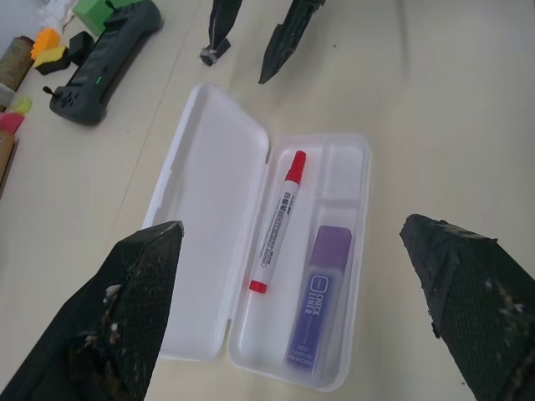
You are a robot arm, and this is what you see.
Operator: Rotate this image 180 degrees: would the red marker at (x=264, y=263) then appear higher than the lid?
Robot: Yes
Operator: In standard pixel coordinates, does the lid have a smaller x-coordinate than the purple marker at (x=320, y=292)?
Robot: Yes
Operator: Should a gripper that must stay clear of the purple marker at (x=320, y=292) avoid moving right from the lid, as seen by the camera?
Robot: Yes
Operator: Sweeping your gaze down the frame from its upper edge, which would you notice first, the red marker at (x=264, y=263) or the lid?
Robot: The lid
